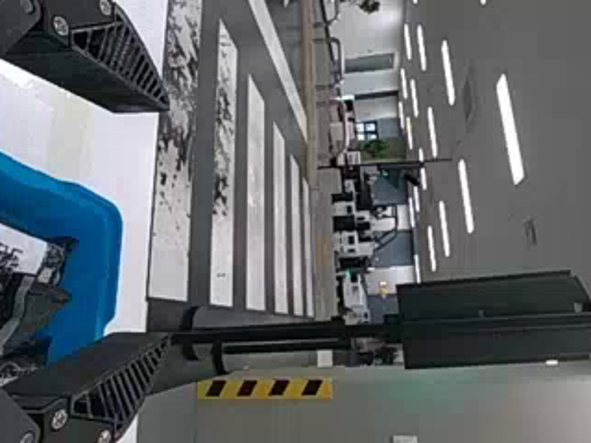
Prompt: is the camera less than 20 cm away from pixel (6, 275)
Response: No.

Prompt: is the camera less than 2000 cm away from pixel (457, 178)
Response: Yes.

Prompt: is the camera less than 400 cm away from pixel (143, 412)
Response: Yes.

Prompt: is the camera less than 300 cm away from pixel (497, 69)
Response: No.

